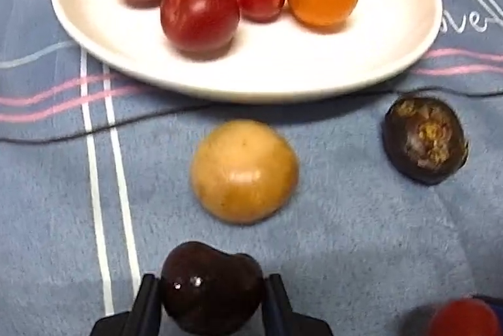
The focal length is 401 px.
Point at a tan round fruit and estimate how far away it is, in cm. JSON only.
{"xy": [244, 171], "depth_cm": 15.9}
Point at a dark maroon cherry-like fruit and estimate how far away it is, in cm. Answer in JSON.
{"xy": [211, 295], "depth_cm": 10.9}
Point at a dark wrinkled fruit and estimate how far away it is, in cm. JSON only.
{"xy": [426, 147], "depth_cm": 17.0}
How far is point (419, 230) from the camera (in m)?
0.171
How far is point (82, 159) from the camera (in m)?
0.194
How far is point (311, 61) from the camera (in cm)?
21.2
